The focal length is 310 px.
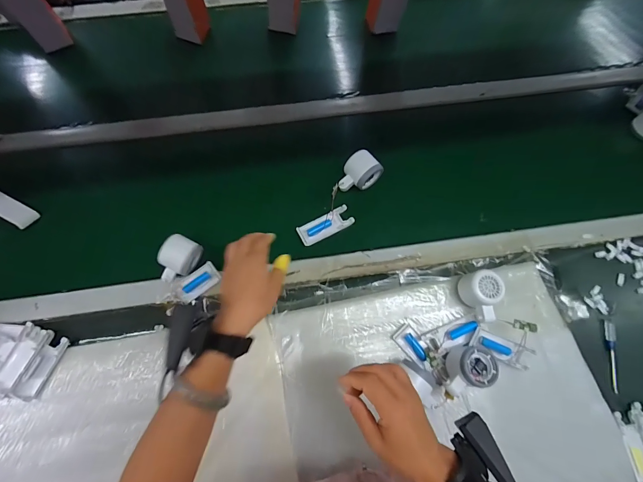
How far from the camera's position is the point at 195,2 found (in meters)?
0.661

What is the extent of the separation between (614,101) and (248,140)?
866 millimetres

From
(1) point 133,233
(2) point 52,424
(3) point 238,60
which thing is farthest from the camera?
(3) point 238,60

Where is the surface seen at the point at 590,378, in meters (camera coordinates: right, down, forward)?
(0.436, 0.226, 0.514)

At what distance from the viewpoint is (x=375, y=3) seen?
0.710 m

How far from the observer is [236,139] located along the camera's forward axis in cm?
81.2

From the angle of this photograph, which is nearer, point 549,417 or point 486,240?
point 549,417

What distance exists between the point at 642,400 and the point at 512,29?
145.5 cm

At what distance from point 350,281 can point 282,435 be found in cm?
27.0

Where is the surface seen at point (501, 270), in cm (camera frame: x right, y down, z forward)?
(32.5, 5.6, 57.6)

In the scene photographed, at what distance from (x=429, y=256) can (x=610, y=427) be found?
0.371m

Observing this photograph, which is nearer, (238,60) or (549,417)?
(549,417)

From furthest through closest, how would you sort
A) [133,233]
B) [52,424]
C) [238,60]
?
[238,60] > [133,233] > [52,424]

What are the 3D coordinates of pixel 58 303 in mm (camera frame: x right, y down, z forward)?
(-468, 111, 531)

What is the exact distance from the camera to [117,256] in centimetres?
64.2

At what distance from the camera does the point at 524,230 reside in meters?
0.609

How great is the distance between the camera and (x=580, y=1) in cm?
119.2

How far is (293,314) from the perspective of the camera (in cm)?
53.0

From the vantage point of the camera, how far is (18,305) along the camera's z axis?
0.513 m

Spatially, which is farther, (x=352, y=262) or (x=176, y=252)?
(x=352, y=262)

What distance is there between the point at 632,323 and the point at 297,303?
581 millimetres

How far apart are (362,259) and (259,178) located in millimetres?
423

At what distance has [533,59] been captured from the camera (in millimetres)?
1400
